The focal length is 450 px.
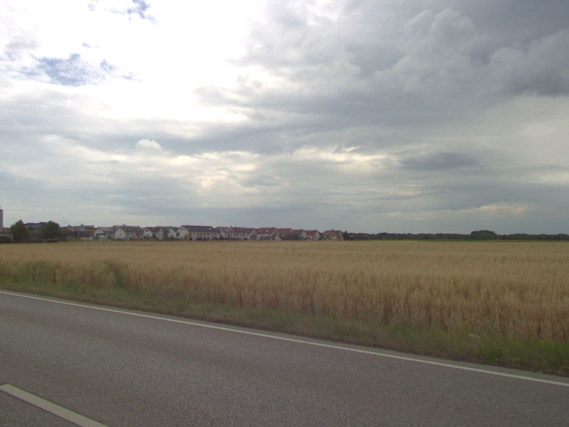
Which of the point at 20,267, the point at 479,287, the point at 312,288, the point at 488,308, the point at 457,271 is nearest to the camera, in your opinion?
the point at 488,308

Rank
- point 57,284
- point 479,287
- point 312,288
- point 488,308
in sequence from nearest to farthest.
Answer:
point 488,308, point 479,287, point 312,288, point 57,284

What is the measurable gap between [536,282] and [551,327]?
1.67 metres

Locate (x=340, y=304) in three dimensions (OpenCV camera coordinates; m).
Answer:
(1.04, 1.67, 8.63)

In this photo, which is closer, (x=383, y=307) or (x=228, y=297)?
(x=383, y=307)

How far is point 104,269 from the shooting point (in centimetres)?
1289

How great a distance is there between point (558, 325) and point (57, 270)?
13.4 m

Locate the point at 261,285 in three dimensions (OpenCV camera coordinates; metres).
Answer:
(-0.53, 1.56, 9.90)

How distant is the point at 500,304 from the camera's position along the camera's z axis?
774cm

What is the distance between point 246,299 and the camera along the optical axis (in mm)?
9735

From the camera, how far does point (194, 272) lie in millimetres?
11407

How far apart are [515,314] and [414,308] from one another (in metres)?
1.49

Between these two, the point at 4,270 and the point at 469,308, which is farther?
the point at 4,270

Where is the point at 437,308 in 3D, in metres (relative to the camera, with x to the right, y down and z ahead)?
(2.68, 1.64, 8.34)

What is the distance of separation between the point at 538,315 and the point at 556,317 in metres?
0.21

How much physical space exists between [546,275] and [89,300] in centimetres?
1001

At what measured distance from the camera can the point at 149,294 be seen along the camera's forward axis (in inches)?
434

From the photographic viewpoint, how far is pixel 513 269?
10.8 m

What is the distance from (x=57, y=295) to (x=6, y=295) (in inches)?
72.9

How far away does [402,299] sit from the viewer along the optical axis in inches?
326

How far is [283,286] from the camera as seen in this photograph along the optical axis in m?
9.75

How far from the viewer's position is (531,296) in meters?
7.84
